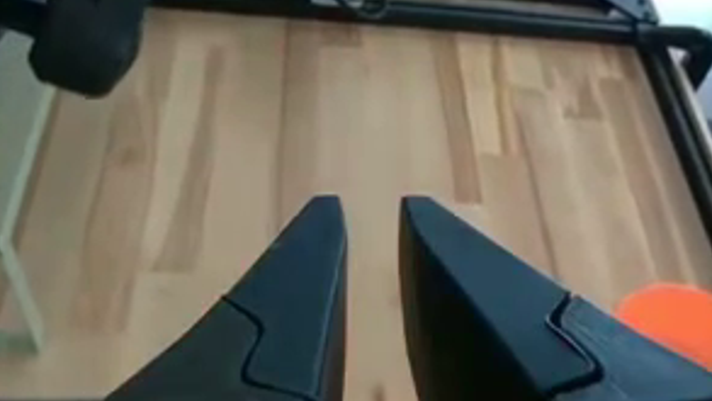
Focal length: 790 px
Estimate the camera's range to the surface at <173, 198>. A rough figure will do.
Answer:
24 inches
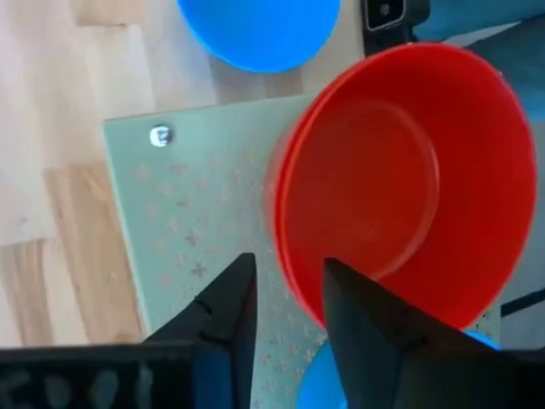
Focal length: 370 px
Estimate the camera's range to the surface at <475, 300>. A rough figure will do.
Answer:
6 inches
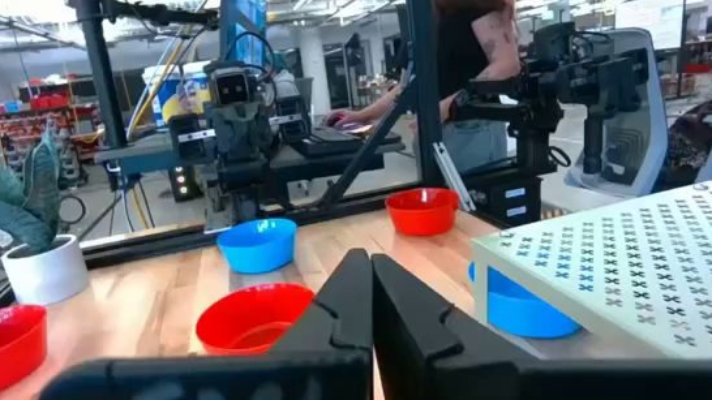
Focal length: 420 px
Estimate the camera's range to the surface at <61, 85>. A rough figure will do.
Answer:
136 inches
